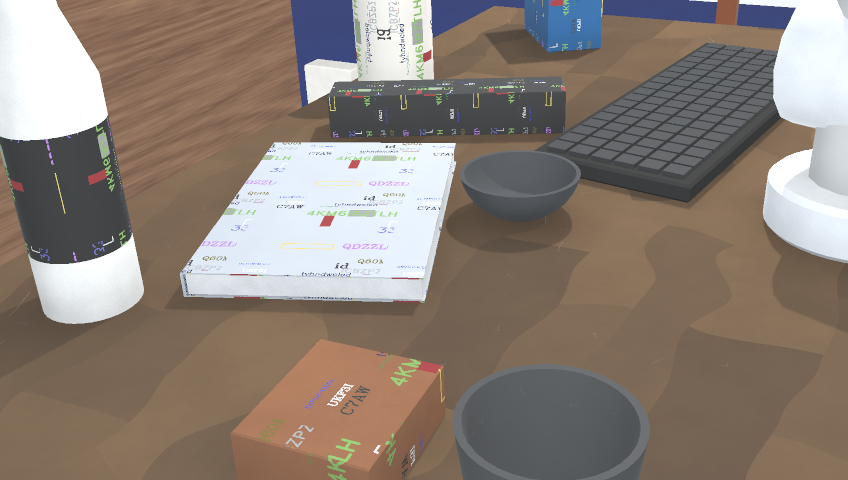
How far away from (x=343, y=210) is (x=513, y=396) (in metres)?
0.305

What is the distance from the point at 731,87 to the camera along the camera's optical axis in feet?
2.716

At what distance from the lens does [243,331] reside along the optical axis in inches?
20.81

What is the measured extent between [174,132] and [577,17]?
0.552 m

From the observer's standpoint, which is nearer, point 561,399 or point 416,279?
point 561,399

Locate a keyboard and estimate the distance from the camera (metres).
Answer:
[677,124], 0.749 metres

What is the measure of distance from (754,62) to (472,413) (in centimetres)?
67.3

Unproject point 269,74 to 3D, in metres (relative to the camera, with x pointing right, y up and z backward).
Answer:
(-0.230, 0.246, -1.373)

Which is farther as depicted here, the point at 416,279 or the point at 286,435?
the point at 416,279

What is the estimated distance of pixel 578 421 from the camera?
1.142 ft

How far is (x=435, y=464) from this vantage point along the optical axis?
42.1cm

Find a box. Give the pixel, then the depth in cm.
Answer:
(447, 107), 78.3 cm

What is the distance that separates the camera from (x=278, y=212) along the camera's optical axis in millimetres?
630

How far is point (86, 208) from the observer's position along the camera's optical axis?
20.32 inches

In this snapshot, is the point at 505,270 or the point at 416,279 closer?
the point at 416,279

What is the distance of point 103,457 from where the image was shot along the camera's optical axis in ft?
1.427

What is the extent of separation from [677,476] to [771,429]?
0.194ft

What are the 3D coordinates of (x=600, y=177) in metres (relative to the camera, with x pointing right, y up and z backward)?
(0.132, 0.047, -0.689)

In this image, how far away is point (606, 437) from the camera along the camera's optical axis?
341mm
